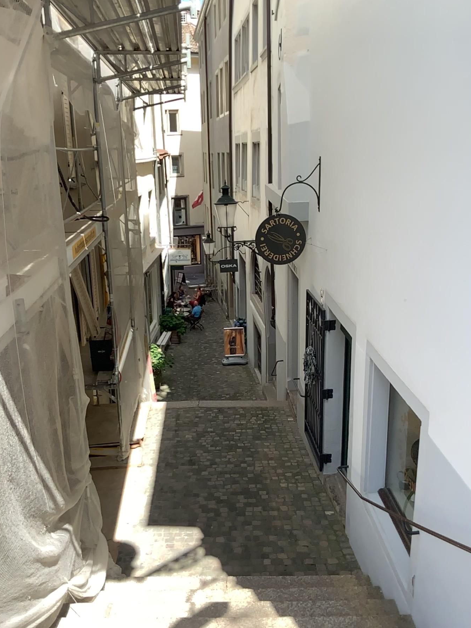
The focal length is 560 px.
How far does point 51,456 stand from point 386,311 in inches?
96.6

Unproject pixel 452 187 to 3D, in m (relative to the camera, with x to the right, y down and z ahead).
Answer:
(1.11, -0.65, 2.88)

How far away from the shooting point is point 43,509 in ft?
10.6

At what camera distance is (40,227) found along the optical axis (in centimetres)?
351

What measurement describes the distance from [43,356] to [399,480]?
2841 mm

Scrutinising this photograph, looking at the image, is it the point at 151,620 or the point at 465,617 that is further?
the point at 151,620

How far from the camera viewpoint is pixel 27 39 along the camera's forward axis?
9.31ft

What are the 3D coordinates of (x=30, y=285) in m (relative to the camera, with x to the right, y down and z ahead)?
(-1.19, -0.16, 3.25)

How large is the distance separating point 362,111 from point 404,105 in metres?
0.95

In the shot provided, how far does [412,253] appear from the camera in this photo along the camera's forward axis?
11.3 feet

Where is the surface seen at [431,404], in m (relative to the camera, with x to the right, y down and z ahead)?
(1.13, 0.52, 3.24)

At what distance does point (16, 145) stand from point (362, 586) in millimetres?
4170

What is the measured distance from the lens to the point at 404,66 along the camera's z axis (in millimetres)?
3458

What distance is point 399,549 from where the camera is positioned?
13.0ft

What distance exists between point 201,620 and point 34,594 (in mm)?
1187

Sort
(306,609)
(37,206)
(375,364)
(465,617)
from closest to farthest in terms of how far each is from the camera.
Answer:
(465,617)
(37,206)
(306,609)
(375,364)

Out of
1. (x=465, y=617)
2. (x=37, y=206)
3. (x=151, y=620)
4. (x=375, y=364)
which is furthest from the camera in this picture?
(x=375, y=364)

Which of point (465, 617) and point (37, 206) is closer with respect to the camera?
point (465, 617)

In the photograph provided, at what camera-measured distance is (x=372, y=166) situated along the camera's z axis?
419 cm

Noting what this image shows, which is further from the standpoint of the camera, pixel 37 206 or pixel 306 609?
pixel 306 609

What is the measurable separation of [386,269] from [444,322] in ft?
3.29

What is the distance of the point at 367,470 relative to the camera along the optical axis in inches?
192

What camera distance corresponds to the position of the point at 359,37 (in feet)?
14.3
